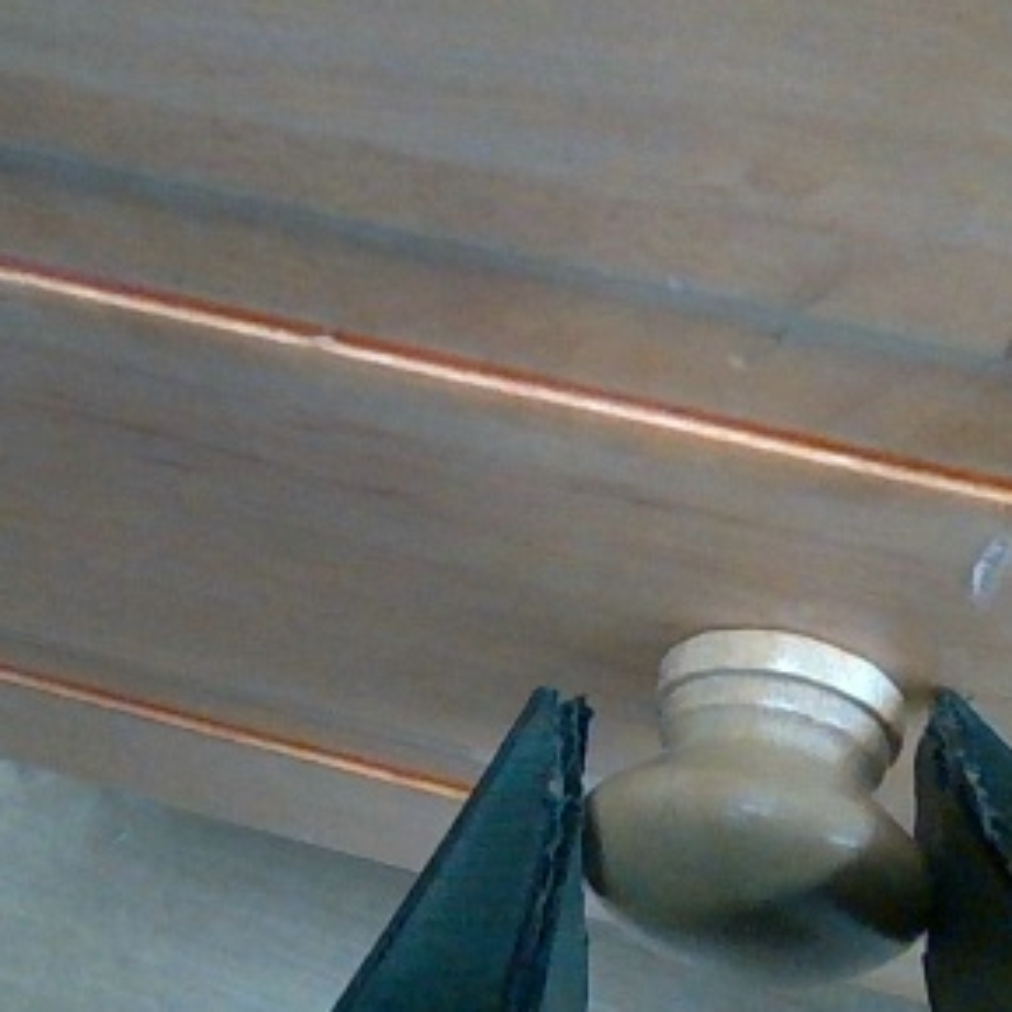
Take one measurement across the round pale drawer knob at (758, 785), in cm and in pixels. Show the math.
True size ≈ 2.2 cm
Edge pixels: (758, 628), (758, 971)
Size in pixels = 971 − 628 = 343 px
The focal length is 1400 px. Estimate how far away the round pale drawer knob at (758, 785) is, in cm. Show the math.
Distance = focal length × true size / size in pixels = 1400 × 2.2 / 343 = 9.0 cm
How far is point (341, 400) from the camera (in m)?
0.09
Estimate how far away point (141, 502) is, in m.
0.10
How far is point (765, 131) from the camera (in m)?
0.06
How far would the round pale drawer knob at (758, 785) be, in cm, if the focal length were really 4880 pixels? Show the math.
Distance = focal length × true size / size in pixels = 4880 × 2.2 / 343 = 31.3 cm
